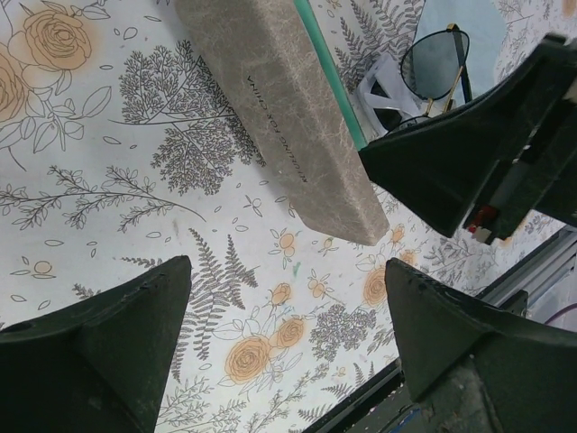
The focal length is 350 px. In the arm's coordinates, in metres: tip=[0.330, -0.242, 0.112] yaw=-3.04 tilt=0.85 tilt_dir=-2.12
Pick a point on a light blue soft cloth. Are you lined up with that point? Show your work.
Light blue soft cloth: pixel (478, 17)
Where the gripper would land if it went straight down: (199, 220)
Gap right in the image ≈ 0.291 m
Gap up in the image ≈ 0.173 m
Image right, in the arm's axes = (cos(yaw), sin(yaw)) = (cos(-3.04), sin(-3.04)) = (-0.995, -0.101)
Image up, in the arm's axes = (-sin(yaw), cos(yaw)) = (0.101, -0.995)
Move = gap right × image right + gap up × image up = 0.291 × (-0.995, -0.101) + 0.173 × (0.101, -0.995) = (-0.272, -0.202) m
New position = tip + move = (0.330, -0.242) + (-0.272, -0.202) = (0.058, -0.444) m
Length of the move = √((-0.272)² + (-0.202)²) = 0.339 m
Lined up (within 0.02 m)? 0.339 ≥ 0.02, so no
